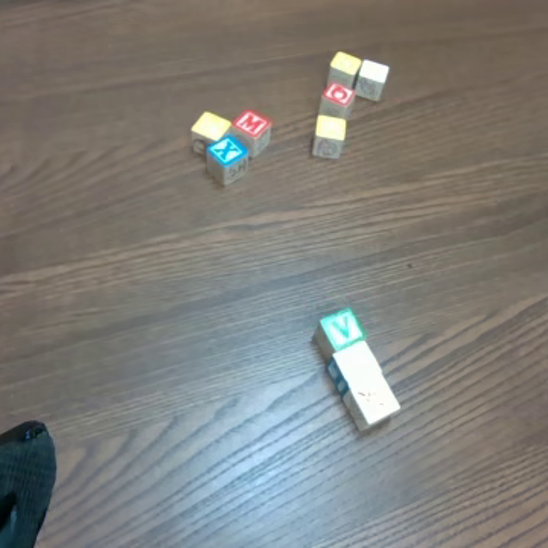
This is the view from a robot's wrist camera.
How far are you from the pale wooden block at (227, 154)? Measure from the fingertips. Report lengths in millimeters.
412 millimeters.
